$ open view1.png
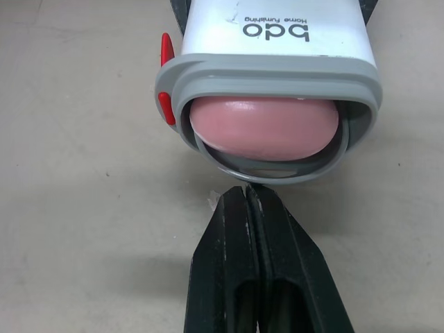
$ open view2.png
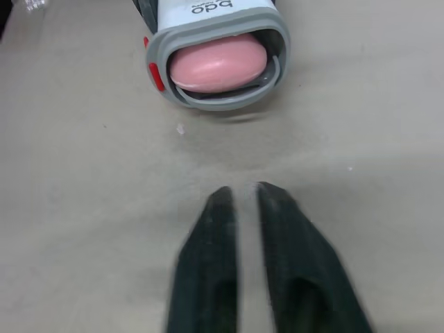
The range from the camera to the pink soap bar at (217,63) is 0.123 m.
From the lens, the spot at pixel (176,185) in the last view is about 0.143 m away.
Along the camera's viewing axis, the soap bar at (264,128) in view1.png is 0.077 m out.
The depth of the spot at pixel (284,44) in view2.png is 0.133 m.
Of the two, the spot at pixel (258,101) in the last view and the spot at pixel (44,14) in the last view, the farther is the spot at pixel (44,14) in the last view.
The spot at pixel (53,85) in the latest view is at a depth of 0.182 m.
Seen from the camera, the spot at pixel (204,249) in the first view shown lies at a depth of 0.068 m.
